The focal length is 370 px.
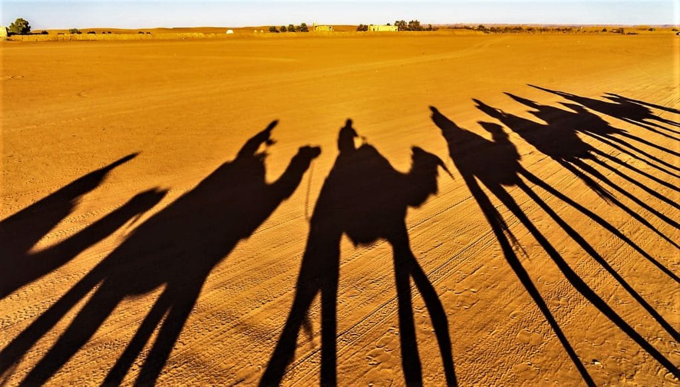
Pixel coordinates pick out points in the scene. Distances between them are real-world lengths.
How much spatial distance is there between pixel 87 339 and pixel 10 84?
1645 centimetres

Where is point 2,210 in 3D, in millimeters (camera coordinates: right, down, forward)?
(-4690, 231, 5164)

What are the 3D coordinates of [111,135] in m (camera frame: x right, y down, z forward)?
(-5.31, -1.34, 8.65)

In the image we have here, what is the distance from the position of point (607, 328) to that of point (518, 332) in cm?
81

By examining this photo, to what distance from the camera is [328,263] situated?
411cm

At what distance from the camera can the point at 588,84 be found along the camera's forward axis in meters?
17.5

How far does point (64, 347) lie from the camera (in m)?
3.04

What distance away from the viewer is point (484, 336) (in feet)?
10.6

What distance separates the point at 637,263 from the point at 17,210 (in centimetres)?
791

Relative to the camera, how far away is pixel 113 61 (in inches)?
880

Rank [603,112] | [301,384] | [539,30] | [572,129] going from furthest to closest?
[539,30] > [603,112] > [572,129] > [301,384]

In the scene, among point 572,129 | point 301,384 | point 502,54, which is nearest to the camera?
point 301,384

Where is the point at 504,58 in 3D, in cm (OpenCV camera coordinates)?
(1228, -1012, 2778)

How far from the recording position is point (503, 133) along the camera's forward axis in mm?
9195

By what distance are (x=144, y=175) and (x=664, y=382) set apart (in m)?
7.09

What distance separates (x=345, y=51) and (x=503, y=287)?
30.9 m

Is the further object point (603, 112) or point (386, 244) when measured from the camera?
point (603, 112)

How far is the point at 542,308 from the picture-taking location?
3520 millimetres

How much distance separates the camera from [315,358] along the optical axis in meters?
2.96

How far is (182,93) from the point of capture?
46.1 feet

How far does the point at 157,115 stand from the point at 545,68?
2238cm

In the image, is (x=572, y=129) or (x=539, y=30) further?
(x=539, y=30)

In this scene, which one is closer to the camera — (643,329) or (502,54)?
(643,329)
